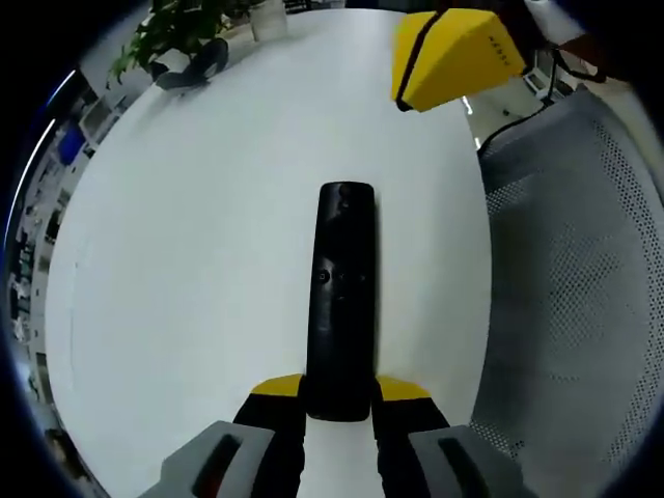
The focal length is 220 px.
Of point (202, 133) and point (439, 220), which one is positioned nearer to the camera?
point (439, 220)

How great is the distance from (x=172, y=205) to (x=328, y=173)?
0.525 feet

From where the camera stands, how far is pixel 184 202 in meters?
0.165

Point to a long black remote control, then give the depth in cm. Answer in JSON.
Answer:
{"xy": [343, 291], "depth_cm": 11.9}

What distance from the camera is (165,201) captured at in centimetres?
16.8

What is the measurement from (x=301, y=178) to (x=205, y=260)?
0.100m

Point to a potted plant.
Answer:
[171,26]

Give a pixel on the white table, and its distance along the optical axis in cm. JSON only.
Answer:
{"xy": [208, 228], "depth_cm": 15.5}

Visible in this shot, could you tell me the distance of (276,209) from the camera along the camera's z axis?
0.511 ft

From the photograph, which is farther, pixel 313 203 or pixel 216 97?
pixel 216 97

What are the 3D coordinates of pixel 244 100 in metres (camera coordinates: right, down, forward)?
(-0.131, -0.220, 0.207)

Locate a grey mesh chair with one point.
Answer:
(581, 301)

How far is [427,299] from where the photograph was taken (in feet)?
0.438

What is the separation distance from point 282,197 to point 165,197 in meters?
0.147

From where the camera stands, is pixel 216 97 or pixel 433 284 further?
pixel 216 97

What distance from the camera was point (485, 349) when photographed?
0.122m

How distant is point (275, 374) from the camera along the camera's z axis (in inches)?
4.93

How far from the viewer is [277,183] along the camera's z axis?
16.2 cm

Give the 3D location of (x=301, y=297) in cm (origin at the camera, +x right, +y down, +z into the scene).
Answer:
(-2.7, 2.0, 13.8)

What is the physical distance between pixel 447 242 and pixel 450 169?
0.232ft

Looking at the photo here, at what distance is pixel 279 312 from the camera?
0.136 metres
